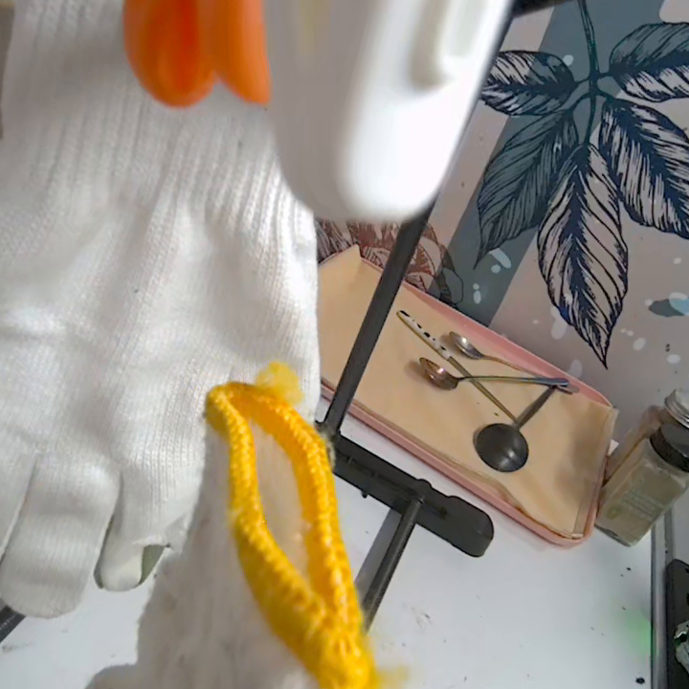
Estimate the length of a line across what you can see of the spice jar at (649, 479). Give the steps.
Actual size ≈ 11.5 cm
Opposite edges: (608, 535), (688, 429)
Size in pixels = sqrt((688 - 608)^2 + (535 - 429)^2) = 133 px
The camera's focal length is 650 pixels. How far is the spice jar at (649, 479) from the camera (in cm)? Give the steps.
Depth = focal length * actual size / size in pixels = 650 * 11.5 / 133 = 56.2 cm
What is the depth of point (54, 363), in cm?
18.0
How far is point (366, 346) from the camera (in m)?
0.503
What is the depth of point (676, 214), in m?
0.672
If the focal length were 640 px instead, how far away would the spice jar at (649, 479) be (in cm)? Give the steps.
Depth = focal length * actual size / size in pixels = 640 * 11.5 / 133 = 55.3 cm
